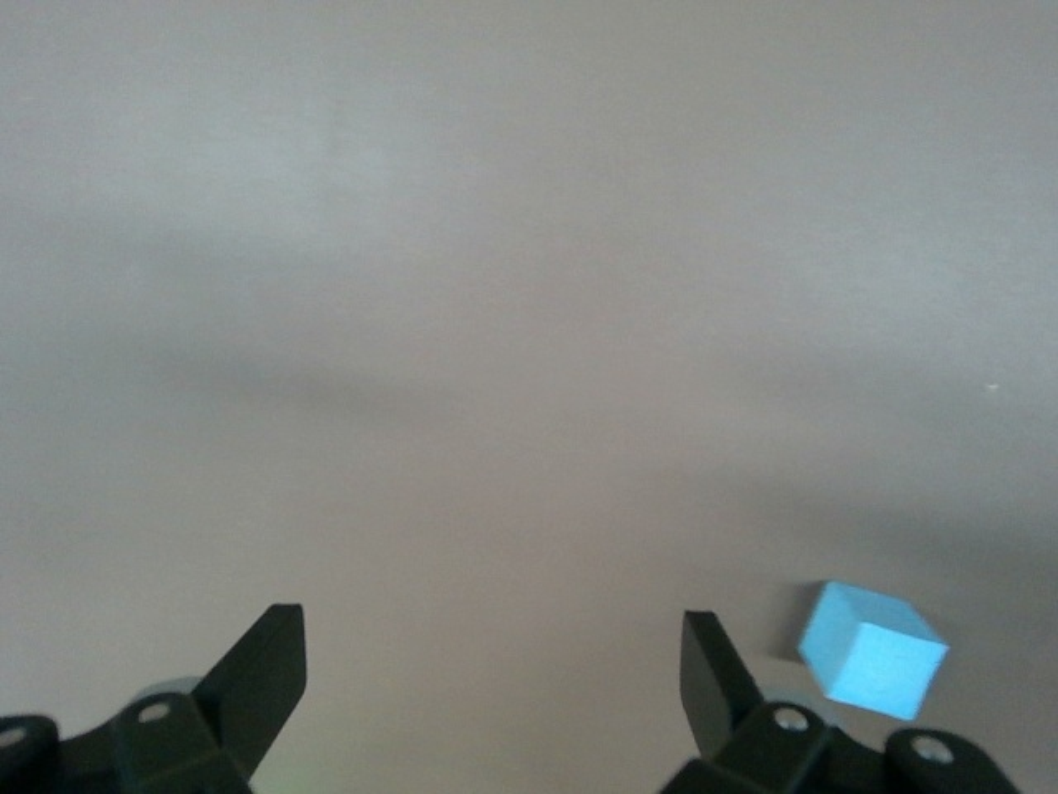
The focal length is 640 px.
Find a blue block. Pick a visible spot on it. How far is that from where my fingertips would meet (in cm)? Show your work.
Where the fingertips would meet: at (493, 646), depth ≈ 16.4 cm
Blue block: at (872, 652), depth ≈ 42.6 cm
Forward = object depth - fingertip depth = 42.6 - 16.4 = 26.2 cm
Right of the fingertips ≈ 23.7 cm
Down from the fingertips ≈ 10.4 cm
Total distance = √(forward² + right² + down²) = √(26.2² + 23.7² + 10.4²) = 36.8 cm
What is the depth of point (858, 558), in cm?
46.3
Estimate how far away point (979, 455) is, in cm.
44.0
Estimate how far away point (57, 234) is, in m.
0.472
